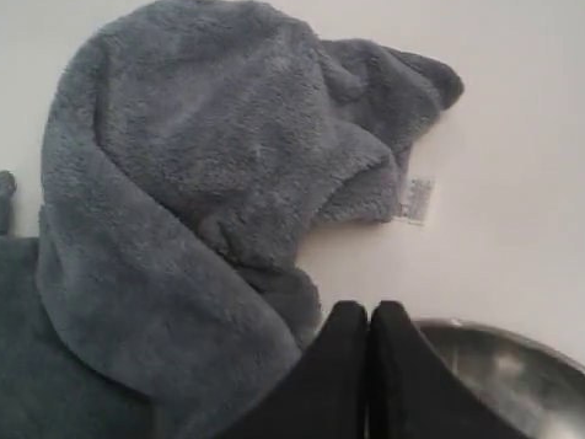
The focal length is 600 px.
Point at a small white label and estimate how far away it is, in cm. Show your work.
Position in the image: (416, 199)
Endpoints: (409, 222), (421, 178)
Size in pixels = √((421 - 409)² + (222 - 178)²) = 46 px
Real size ≈ 2.7 cm
Distance = focal length · real size / size in pixels = 600 · 2.7 / 46 = 35.2 cm
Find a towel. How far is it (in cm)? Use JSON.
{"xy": [178, 207], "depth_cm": 28.9}
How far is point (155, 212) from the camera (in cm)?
27.9
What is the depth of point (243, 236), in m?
0.290
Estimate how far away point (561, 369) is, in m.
0.291
